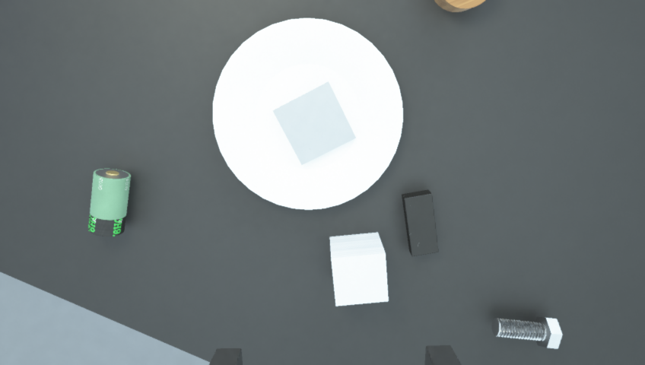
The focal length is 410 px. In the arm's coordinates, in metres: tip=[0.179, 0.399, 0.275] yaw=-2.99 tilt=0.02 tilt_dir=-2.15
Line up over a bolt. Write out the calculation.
Bolt: pixel (530, 330)
Spot straight below the gripper: (324, 171)
Error right in the image ≈ 0.222 m
Error up in the image ≈ -0.181 m
Image right, in the arm's axes = (cos(yaw), sin(yaw)) = (cos(-2.99), sin(-2.99)) = (-0.989, -0.151)
Image up, in the arm's axes = (-sin(yaw), cos(yaw)) = (0.151, -0.989)
Move = error right × image right + error up × image up = 0.222 × (-0.989, -0.151) + (-0.181) × (0.151, -0.989) = (-0.247, 0.145) m
Goal = tip + move = (0.179, 0.399) + (-0.247, 0.145) = (-0.068, 0.544) m
Length of the move = √((-0.247)² + 0.145²) = 0.286 m
Already lined up (within 0.02 m)? 0.286 ≥ 0.02, so no
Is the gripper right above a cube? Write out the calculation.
Cube: pixel (358, 269)
Spot straight below the gripper: (324, 171)
Error right in the image ≈ 0.031 m
Error up in the image ≈ -0.087 m
Image right, in the arm's axes = (cos(yaw), sin(yaw)) = (cos(-2.99), sin(-2.99)) = (-0.989, -0.151)
Image up, in the arm's axes = (-sin(yaw), cos(yaw)) = (0.151, -0.989)
Move = error right × image right + error up × image up = 0.031 × (-0.989, -0.151) + (-0.087) × (0.151, -0.989) = (-0.044, 0.081) m
Goal = tip + move = (0.179, 0.399) + (-0.044, 0.081) = (0.135, 0.480) m
Length of the move = √((-0.044)² + 0.081²) = 0.092 m
Lined up (within 0.02 m)? 0.092 ≥ 0.02, so no
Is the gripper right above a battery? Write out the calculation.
Battery: pixel (109, 202)
Spot straight below the gripper: (324, 171)
Error right in the image ≈ -0.208 m
Error up in the image ≈ -0.019 m
Image right, in the arm's axes = (cos(yaw), sin(yaw)) = (cos(-2.99), sin(-2.99)) = (-0.989, -0.151)
Image up, in the arm's axes = (-sin(yaw), cos(yaw)) = (0.151, -0.989)
Move = error right × image right + error up × image up = -0.208 × (-0.989, -0.151) + (-0.019) × (0.151, -0.989) = (0.203, 0.050) m
Goal = tip + move = (0.179, 0.399) + (0.203, 0.050) = (0.382, 0.449) m
Length of the move = √(0.203² + 0.050²) = 0.209 m
Lined up (within 0.02 m)? 0.209 ≥ 0.02, so no
